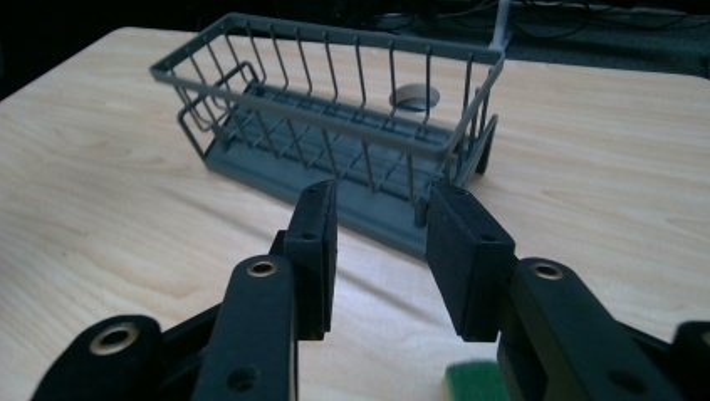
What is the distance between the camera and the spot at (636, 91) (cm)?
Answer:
The camera is 31.9 centimetres from the spot at (636, 91).
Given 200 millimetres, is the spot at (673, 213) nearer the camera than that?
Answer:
No.
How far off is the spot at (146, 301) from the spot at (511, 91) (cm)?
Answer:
Around 35.5 centimetres, point to point.
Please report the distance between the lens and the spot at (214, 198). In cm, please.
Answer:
Depth: 31.4 centimetres.
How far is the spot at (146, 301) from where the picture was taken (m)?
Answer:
Roughly 0.257 metres.
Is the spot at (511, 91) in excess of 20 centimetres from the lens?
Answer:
Yes.
